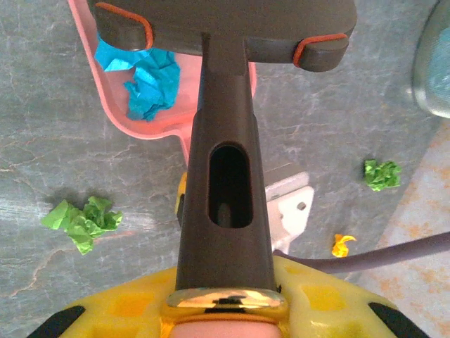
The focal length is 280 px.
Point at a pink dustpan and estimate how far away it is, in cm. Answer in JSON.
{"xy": [174, 121], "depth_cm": 26.2}
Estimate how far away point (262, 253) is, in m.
0.069
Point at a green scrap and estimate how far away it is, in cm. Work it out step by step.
Position in the image: (382, 176)
Edge pixels: (365, 175), (399, 176)
Size in the image = sqrt((399 - 365)^2 + (176 - 175)^2) = 34 px
Real size ≈ 5.9 cm
Depth = focal length * real size / size in the image = 280 * 5.9 / 34 = 48.6 cm
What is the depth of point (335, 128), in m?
0.395
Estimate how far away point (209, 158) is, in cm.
8.1
